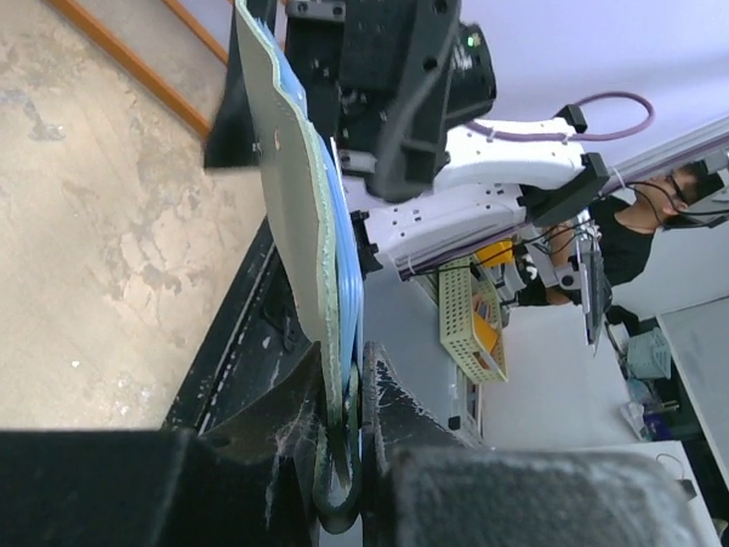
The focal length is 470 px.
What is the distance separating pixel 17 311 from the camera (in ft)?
1.267

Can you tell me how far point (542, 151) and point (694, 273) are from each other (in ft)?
10.632

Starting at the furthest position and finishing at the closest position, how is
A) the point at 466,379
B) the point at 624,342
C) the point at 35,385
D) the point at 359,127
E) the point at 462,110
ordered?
the point at 624,342
the point at 466,379
the point at 35,385
the point at 462,110
the point at 359,127

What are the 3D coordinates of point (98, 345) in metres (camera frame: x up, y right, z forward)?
(-0.065, -0.241, 0.431)

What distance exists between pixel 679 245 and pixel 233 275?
124.78 inches

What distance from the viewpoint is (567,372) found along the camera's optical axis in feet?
10.174

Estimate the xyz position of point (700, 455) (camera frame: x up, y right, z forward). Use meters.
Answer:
(-1.031, 1.904, 2.600)

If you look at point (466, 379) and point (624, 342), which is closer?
point (466, 379)

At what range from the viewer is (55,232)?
434 millimetres

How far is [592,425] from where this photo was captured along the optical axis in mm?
2773

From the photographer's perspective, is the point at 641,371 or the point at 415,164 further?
the point at 641,371

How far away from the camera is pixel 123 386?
436 millimetres

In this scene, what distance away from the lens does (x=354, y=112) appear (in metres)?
0.274

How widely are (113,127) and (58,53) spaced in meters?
0.088

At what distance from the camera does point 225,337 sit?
0.564 metres

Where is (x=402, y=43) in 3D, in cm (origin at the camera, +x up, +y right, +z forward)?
(12.2, 2.0, 24.7)

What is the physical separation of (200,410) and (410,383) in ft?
1.518

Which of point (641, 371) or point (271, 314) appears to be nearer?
point (271, 314)

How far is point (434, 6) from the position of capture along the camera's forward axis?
231 millimetres

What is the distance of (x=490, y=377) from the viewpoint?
3.616 ft

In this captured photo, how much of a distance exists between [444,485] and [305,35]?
0.283 m

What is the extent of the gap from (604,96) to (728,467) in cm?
273.7

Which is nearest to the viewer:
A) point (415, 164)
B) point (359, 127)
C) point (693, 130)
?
point (415, 164)
